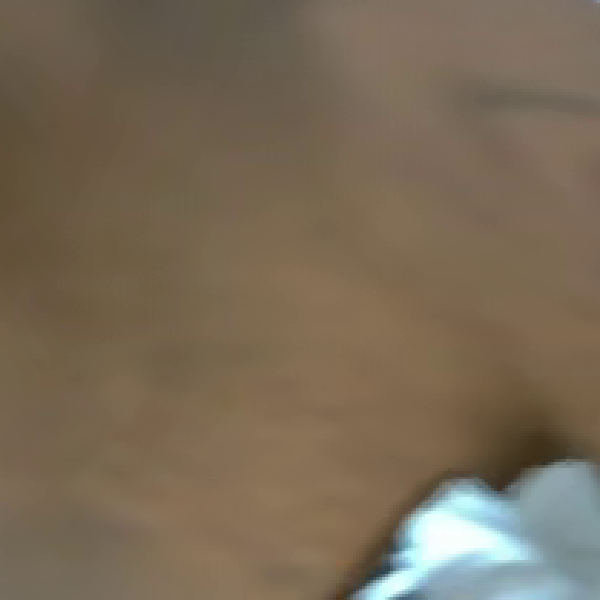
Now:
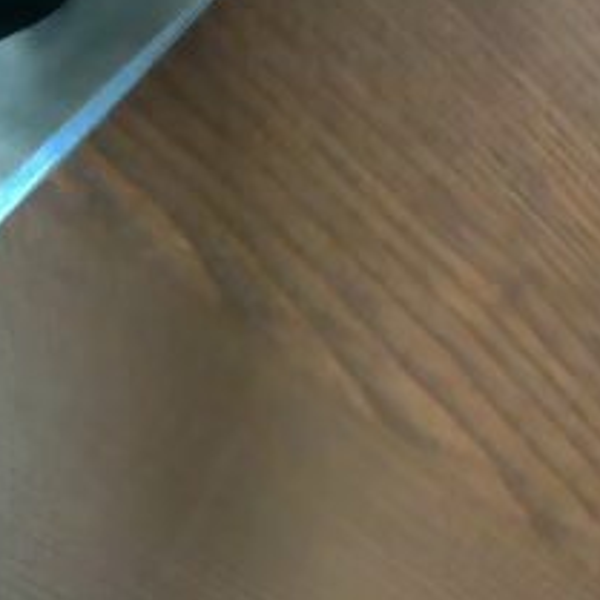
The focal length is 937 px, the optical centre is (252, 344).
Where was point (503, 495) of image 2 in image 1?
[221, 561]
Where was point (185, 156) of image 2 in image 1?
out of view
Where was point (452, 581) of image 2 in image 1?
out of view
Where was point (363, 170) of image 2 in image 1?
out of view
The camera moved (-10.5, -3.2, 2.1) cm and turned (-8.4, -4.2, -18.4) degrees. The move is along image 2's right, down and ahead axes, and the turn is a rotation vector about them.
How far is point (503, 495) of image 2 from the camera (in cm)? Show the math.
In image 1: (221, 561)
Lens distortion: small
With the camera's turn undone = (221, 561) rotated by (8.4, 4.2, 18.4) degrees = (245, 413)
Disparity in x = 245 − 503 = -258 px
Pixels from centre = 245 − 252 = -7 px
Depth = (focal length × move right − pixels from centre × move ahead) / disparity = (937 × (-10.5) − (-7) × 2.1) / (-258) = (-9838.5 − (-14.7)) / (-258) = -9823.8 / (-258) = 38.1 cm
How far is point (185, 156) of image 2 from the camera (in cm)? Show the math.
In image 1: out of view, so can't triangulate
Estimated depth ≈ 31.9 cm
